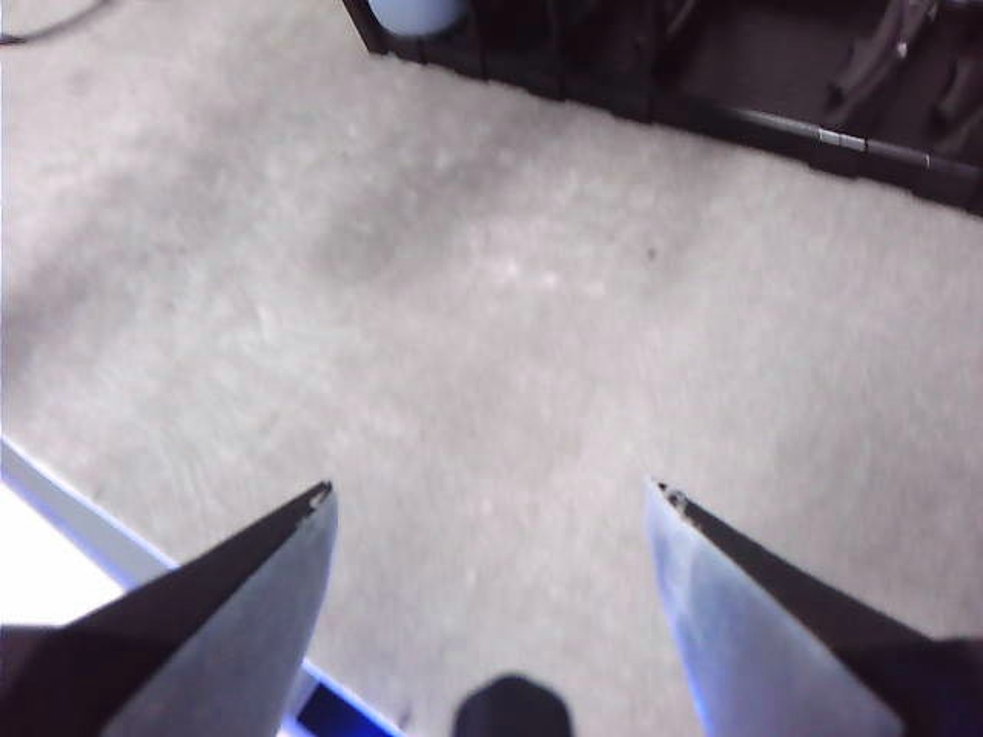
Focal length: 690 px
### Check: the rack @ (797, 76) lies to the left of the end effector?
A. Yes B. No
B. No

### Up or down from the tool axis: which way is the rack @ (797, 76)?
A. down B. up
B. up

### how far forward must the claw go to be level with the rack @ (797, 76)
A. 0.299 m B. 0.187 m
A. 0.299 m

